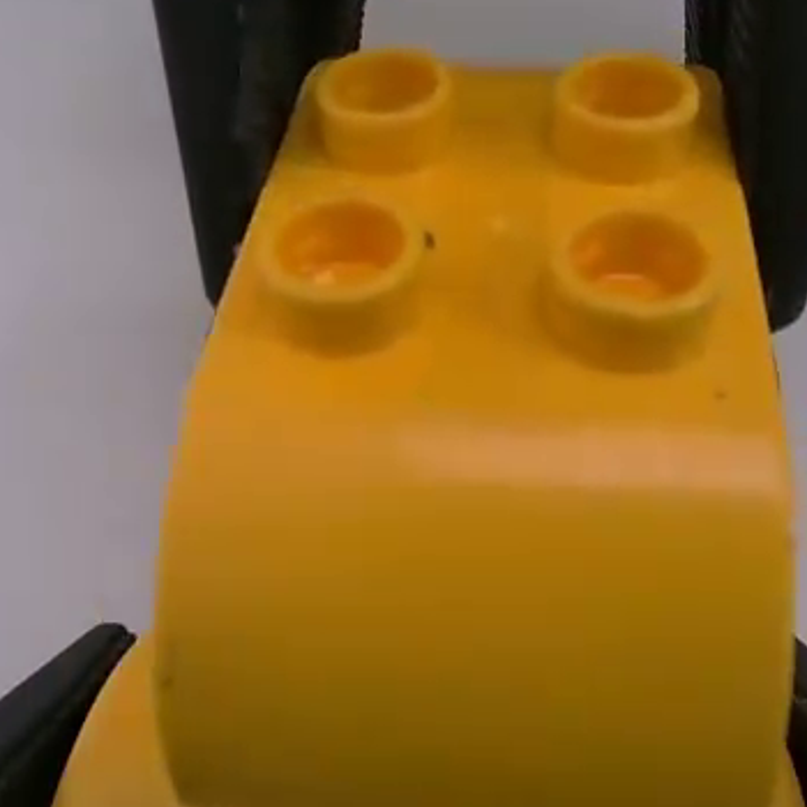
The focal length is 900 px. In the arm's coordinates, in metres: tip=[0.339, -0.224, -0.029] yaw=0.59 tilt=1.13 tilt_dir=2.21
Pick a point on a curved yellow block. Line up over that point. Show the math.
Curved yellow block: at (476, 609)
Spot straight below the gripper: (423, 669)
Offset right in the image ≈ 0.009 m
Offset up in the image ≈ -0.014 m, after correcting for the viewing angle (in raw pixels, the point is above the landing spot)
Image right, in the arm's axes = (cos(yaw), sin(yaw)) = (cos(0.59), sin(0.59)) = (0.831, 0.556)
Image up, in the arm's axes = (-sin(yaw), cos(yaw)) = (-0.556, 0.831)
Move = offset right × image right + offset up × image up = 0.009 × (0.831, 0.556) + (-0.014) × (-0.556, 0.831) = (0.015, -0.007) m
Goal = tip + move = (0.339, -0.224) + (0.015, -0.007) = (0.354, -0.231) m
Distance to move = √(0.015² + (-0.007)²) = 0.017 m
Already lined up (within 0.02 m)? 0.017 < 0.02, so yes
